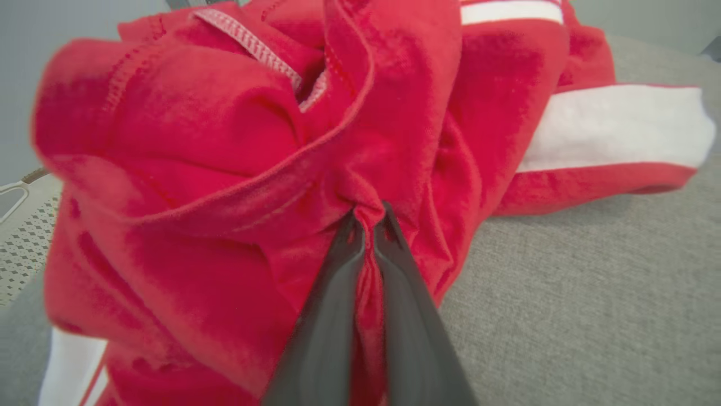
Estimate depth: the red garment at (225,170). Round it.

0.09 metres

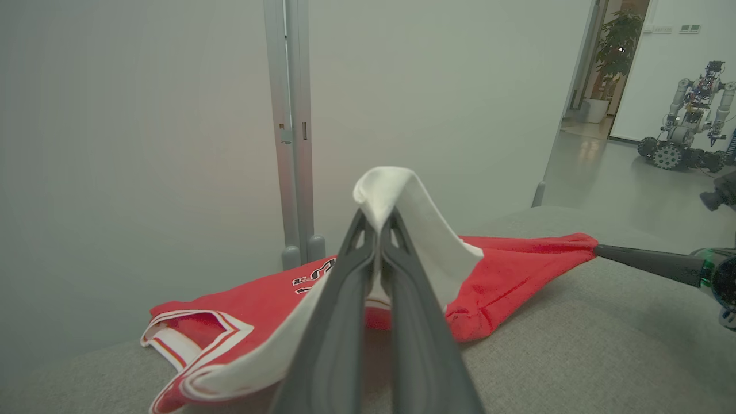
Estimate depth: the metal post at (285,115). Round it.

0.53 metres

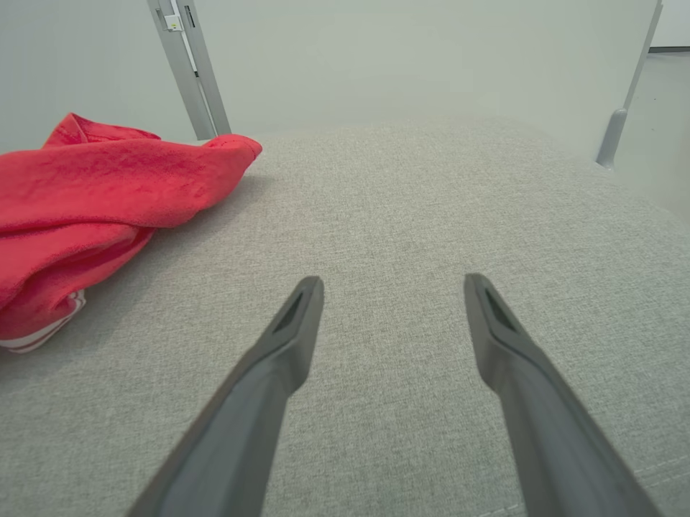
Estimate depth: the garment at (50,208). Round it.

0.22 metres

